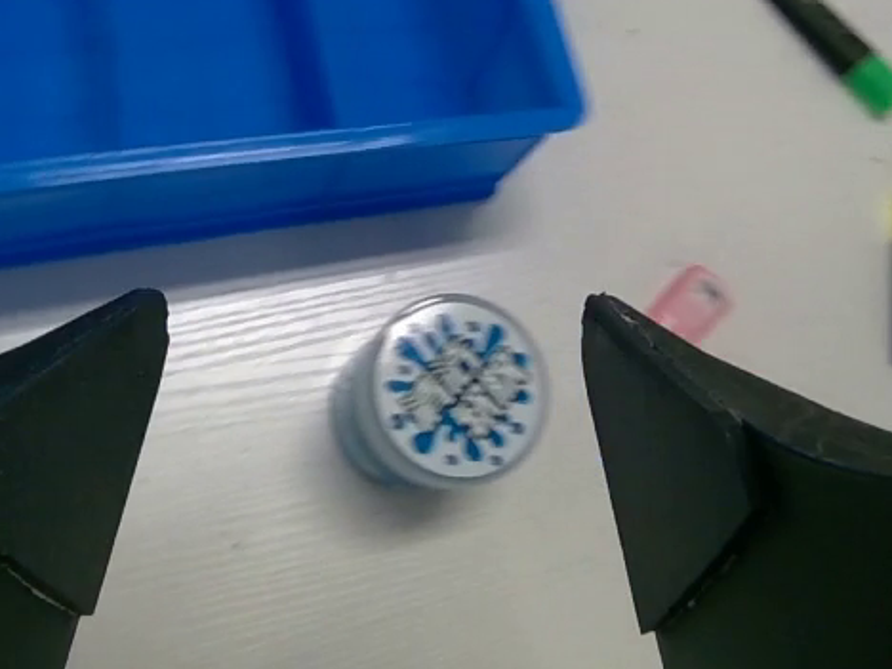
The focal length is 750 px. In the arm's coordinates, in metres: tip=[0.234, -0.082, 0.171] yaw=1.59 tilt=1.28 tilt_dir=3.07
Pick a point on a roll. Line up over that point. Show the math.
Roll: pixel (448, 391)
Where the gripper would land: (274, 415)
Gap right in the image ≈ 0.049 m
Gap up in the image ≈ 0.001 m
Image right, in the arm's axes = (cos(yaw), sin(yaw)) = (cos(1.59), sin(1.59)) = (-0.019, 1.000)
Image up, in the arm's axes = (-sin(yaw), cos(yaw)) = (-1.000, -0.019)
Move = gap right × image right + gap up × image up = 0.049 × (-0.019, 1.000) + 0.001 × (-1.000, -0.019) = (-0.002, 0.049) m
New position = tip + move = (0.234, -0.082) + (-0.002, 0.049) = (0.232, -0.033) m
Length of the move = √((-0.002)² + 0.049²) = 0.049 m
Lined up already (within 0.02 m)? 0.049 ≥ 0.02, so no
